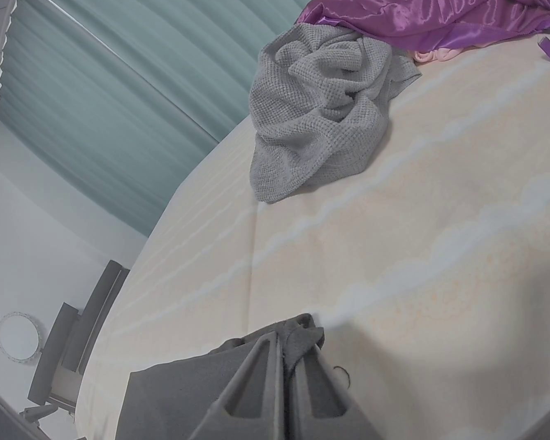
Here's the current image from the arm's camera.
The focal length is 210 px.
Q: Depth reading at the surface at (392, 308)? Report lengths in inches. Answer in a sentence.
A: Measured from the camera, the surface at (392, 308) is 3.4in away.
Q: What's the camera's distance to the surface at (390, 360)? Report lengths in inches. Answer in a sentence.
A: From the lens, the surface at (390, 360) is about 2.9in away.
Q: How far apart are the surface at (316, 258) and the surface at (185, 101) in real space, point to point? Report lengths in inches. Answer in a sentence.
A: From the surface at (316, 258) to the surface at (185, 101) it is 61.6in.
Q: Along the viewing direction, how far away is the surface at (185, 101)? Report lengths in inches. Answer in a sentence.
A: The camera sees the surface at (185, 101) at a depth of 50.9in.
